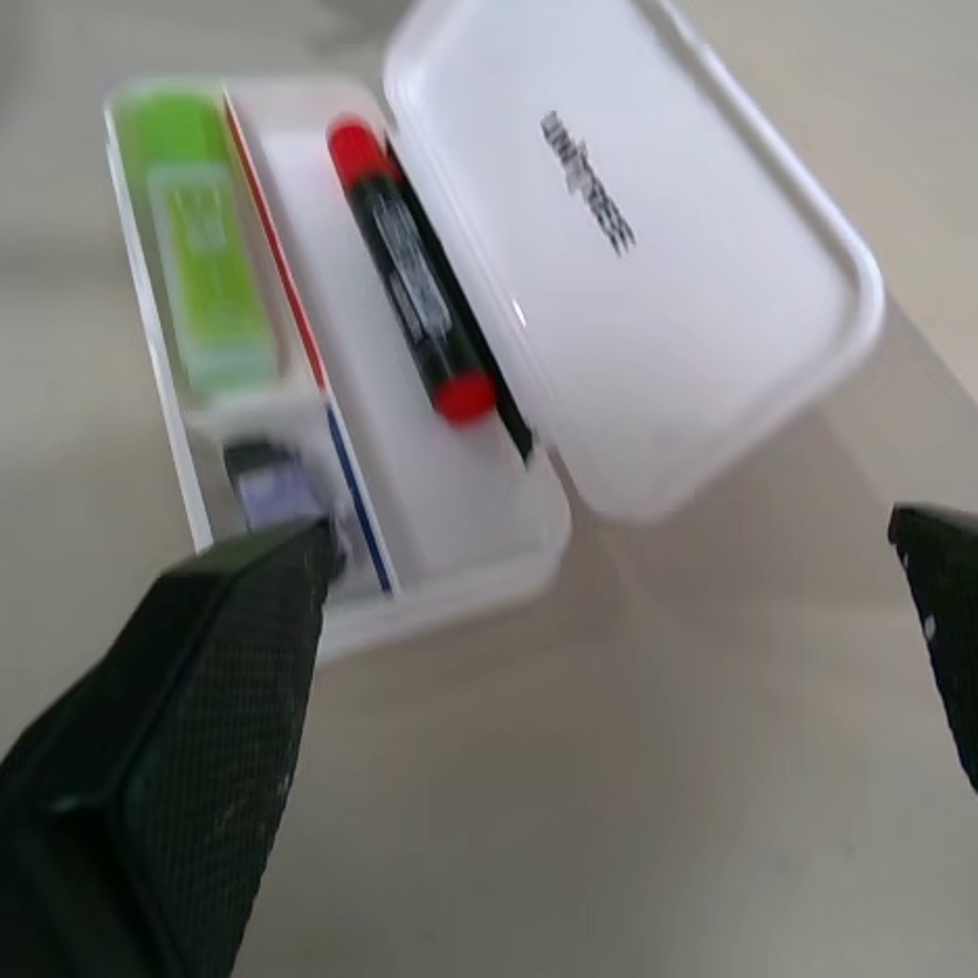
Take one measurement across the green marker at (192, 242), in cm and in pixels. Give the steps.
Real size ≈ 2.2 cm
Edges: (160, 251), (241, 230)
Size in pixels = √((241 − 160)² + (251 − 230)²) = 84 px
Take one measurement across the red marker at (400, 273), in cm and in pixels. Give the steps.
Real size ≈ 1.5 cm
Edges: (383, 281), (431, 261)
Size in pixels = √((431 − 383)² + (281 − 261)²) = 52 px
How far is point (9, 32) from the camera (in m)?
0.282
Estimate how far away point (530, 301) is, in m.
0.230
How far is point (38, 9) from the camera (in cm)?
29.3
